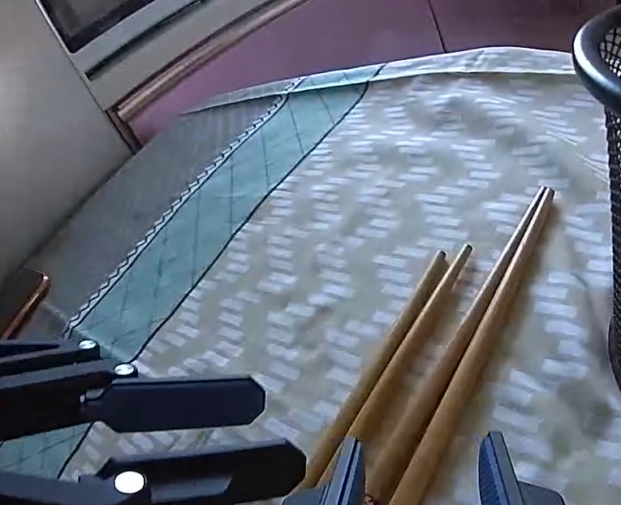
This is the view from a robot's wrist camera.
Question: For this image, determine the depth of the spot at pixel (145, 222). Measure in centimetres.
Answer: Estimated at 36.0 centimetres.

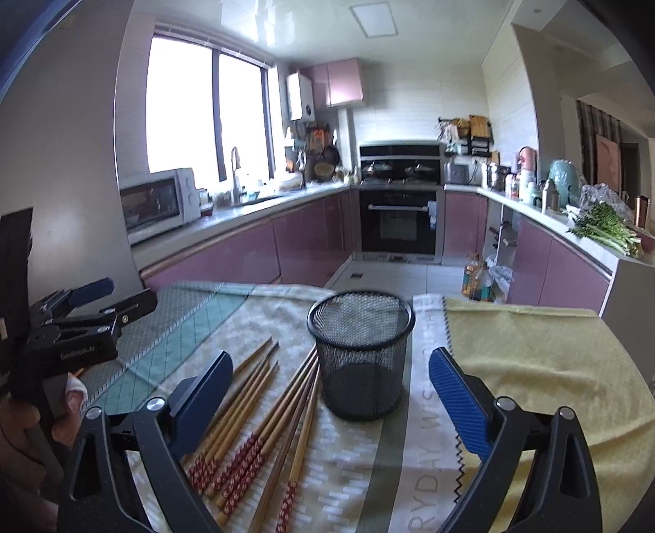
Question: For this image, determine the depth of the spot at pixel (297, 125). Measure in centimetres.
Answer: Estimated at 221.9 centimetres.

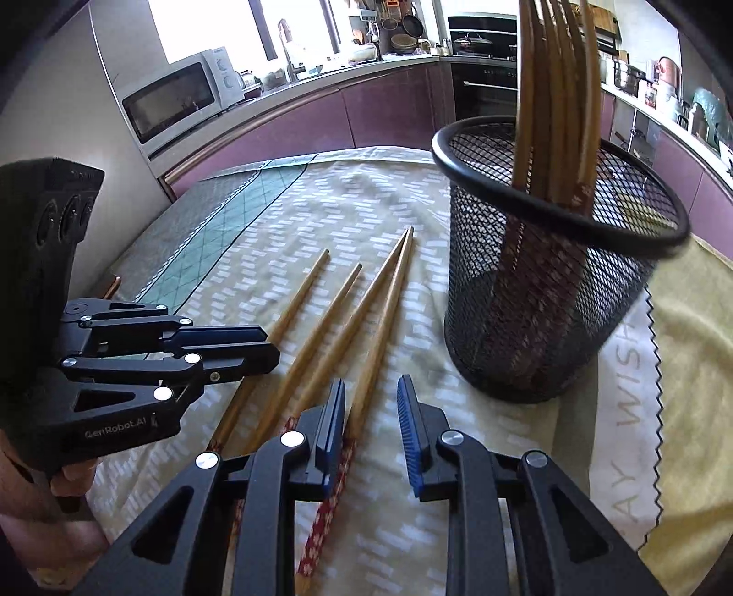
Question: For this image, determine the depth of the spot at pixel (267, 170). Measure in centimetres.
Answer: Estimated at 32.7 centimetres.

